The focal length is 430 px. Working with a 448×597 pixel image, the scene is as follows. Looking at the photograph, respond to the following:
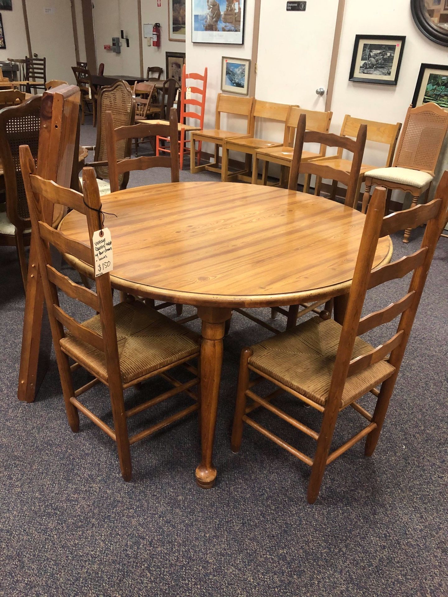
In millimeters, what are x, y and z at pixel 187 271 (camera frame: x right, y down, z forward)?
(-108, -81, 1286)

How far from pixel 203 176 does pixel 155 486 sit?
14.3ft

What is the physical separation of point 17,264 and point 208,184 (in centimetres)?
159

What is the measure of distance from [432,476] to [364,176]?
263 centimetres

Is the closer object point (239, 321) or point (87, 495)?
point (87, 495)

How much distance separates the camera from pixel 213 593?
1204 mm

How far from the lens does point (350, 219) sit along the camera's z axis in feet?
5.86

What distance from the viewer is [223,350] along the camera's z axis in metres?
2.25

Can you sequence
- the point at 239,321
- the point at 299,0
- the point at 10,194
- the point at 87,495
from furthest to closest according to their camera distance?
1. the point at 299,0
2. the point at 239,321
3. the point at 10,194
4. the point at 87,495

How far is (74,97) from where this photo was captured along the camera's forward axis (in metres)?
1.65

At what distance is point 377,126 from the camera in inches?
149

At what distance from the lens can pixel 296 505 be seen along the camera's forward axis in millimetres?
1459

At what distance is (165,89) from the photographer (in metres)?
6.88

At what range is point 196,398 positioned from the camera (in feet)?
5.34

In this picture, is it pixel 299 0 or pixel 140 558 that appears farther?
pixel 299 0

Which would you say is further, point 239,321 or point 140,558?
point 239,321

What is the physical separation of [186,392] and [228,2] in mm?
4790

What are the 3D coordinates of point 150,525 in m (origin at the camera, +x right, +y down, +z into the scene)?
(-0.23, 0.72, 1.37)

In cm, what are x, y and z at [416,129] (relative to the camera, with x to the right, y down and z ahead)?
(160, -141, 357)

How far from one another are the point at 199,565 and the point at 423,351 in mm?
1617

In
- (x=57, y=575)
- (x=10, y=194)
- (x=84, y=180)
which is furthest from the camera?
(x=10, y=194)

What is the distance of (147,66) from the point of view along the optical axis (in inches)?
332

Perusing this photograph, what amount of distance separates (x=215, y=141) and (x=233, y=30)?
4.23 ft
